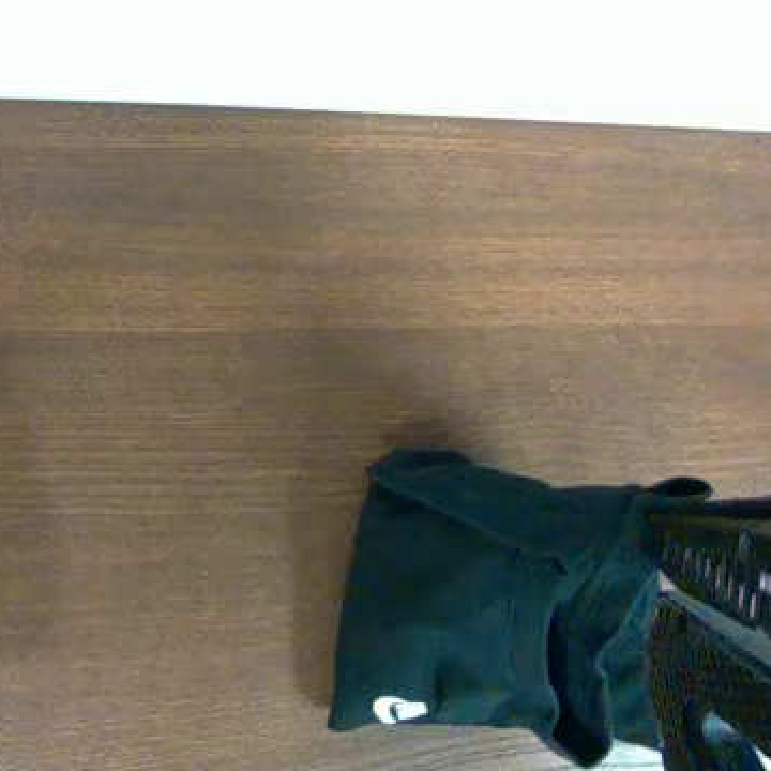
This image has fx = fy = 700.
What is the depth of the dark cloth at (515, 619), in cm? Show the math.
Real size ≈ 12.9 cm
Edge pixels: (501, 724), (535, 480)
Size in the image = √((535 - 501)² + (724 - 480)²) = 246 px
Depth = focal length × real size / size in the image = 700 × 12.9 / 246 = 36.7 cm
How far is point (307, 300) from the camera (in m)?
0.419
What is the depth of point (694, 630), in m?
0.084
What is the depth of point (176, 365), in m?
0.397
